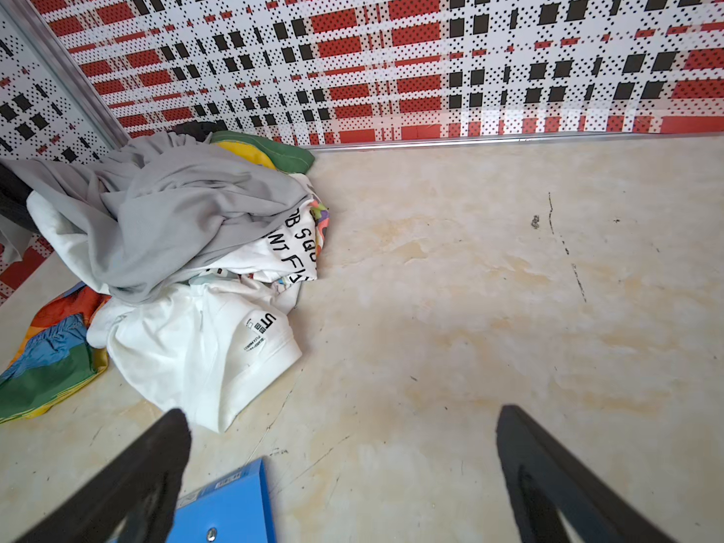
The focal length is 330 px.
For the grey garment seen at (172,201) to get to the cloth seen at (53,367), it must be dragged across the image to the left.
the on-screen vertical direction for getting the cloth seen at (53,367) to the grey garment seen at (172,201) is up
